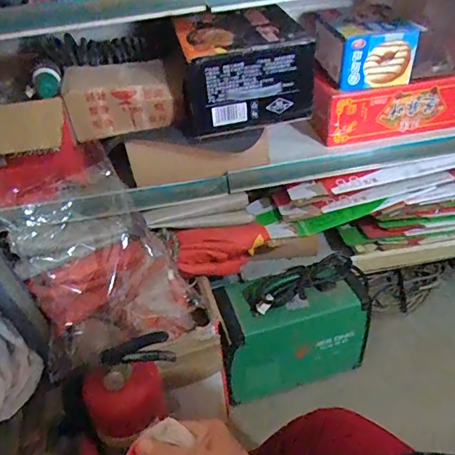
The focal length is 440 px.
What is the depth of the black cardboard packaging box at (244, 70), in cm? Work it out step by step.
Endpoints: (183, 79), (313, 61)
Real size: about 25.1 cm
Apparent size = sqrt((313 - 183)^2 + (79 - 61)^2) = 131 px
Depth = focal length * real size / apparent size = 440 * 25.1 / 131 = 84.3 cm
